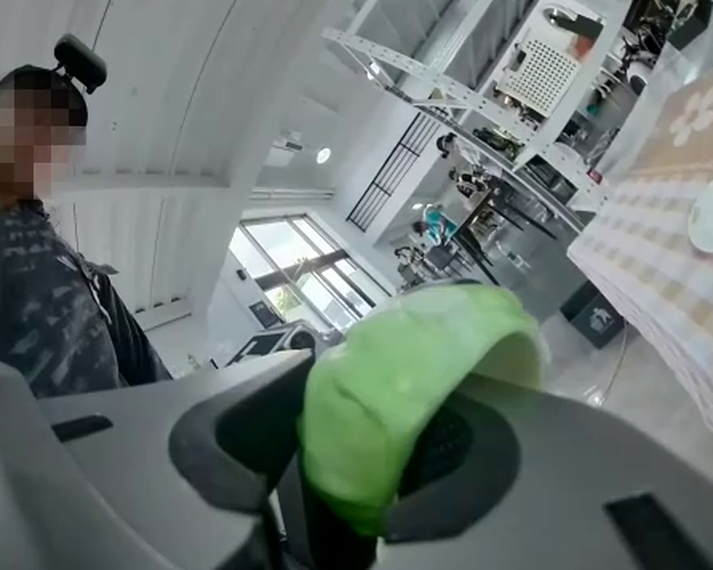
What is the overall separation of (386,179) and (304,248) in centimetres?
289.1

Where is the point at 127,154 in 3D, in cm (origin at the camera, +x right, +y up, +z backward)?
(-153.5, 78.4, -105.2)

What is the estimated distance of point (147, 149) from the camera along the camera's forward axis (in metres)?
1.15

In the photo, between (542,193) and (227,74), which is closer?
(542,193)

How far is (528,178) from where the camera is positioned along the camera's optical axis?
98.4 centimetres

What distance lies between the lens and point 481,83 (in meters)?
0.91

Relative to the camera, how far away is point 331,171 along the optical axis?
6.51 m

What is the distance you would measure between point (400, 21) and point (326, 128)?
18.653 ft

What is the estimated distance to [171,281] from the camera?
235.6 cm

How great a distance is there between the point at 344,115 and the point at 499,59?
5.93 m

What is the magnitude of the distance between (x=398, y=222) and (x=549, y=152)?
20.705ft

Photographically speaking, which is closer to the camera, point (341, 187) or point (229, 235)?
point (229, 235)

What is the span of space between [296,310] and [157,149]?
135.45 inches

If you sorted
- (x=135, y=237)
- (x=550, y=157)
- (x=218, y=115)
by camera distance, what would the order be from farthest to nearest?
(x=135, y=237)
(x=218, y=115)
(x=550, y=157)

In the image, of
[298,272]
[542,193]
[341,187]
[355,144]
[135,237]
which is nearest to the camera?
[542,193]

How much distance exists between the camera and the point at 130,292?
1.95 metres

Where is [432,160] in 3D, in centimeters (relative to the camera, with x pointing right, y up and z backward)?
(196.4, 306.8, -539.1)

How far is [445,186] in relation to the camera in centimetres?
626.2

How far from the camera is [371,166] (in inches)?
238.55

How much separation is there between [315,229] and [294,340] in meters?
6.65

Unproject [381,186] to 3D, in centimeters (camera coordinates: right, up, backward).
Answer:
(70.4, 269.6, -620.8)

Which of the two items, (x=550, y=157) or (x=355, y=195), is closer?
(x=550, y=157)

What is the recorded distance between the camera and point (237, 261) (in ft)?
12.55
